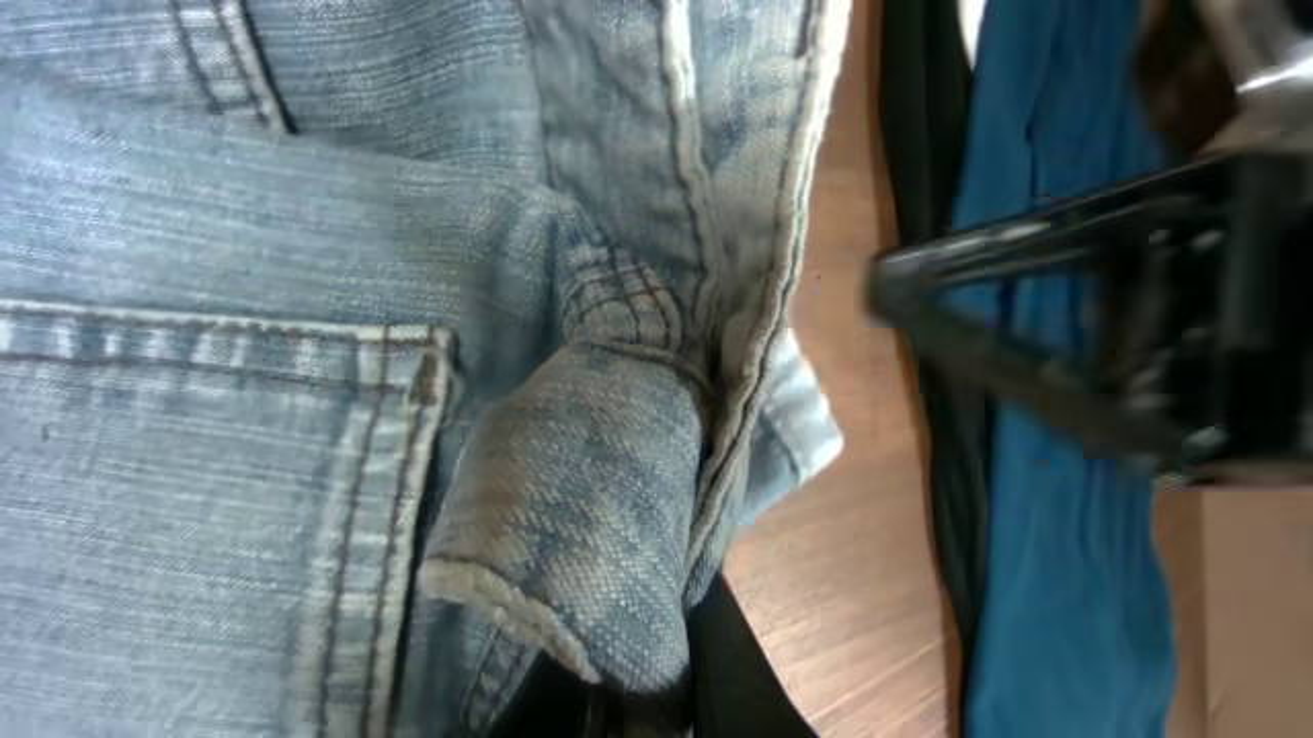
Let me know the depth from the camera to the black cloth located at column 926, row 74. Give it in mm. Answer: Approx. 340 mm.
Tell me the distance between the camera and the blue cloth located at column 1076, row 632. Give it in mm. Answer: Approx. 446 mm.
